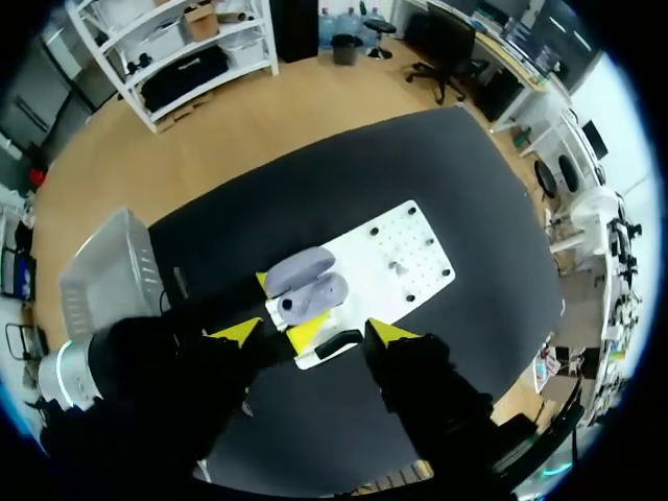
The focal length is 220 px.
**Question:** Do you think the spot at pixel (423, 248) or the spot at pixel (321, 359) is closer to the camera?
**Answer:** The spot at pixel (321, 359) is closest.

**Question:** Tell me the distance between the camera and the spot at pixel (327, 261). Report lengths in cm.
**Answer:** It's about 13.9cm away.

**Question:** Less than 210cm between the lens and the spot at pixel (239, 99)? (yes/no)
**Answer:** Yes.

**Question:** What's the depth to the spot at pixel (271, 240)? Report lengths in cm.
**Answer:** The camera is 34.5cm from the spot at pixel (271, 240).

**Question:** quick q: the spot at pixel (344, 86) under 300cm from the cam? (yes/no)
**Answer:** Yes.

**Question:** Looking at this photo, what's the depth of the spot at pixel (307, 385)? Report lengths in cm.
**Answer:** 29.1cm from the camera.

